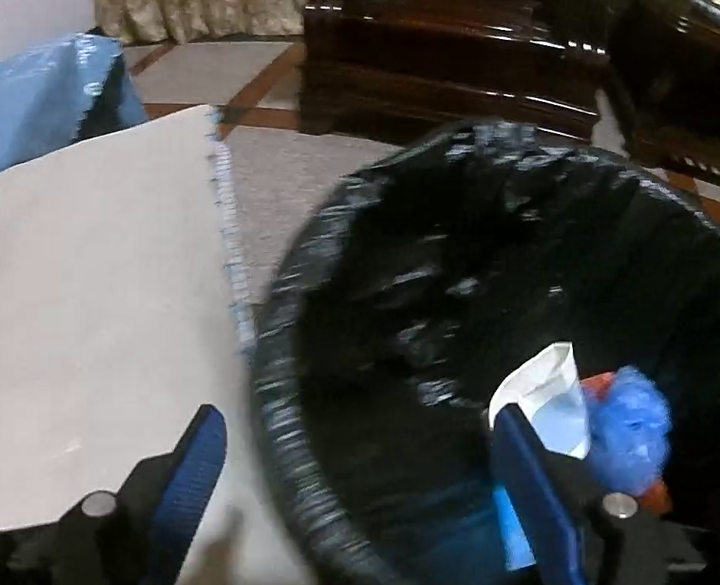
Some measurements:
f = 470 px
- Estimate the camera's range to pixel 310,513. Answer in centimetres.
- Estimated at 17.2 cm.
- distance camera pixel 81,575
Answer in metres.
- About 0.052 m from the camera.
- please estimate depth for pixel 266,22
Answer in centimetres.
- The camera is 186.5 cm from pixel 266,22.
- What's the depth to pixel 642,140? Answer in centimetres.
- Roughly 117.7 cm.
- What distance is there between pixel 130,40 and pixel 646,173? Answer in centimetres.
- Around 256.1 cm.
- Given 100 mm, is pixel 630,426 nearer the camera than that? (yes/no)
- No
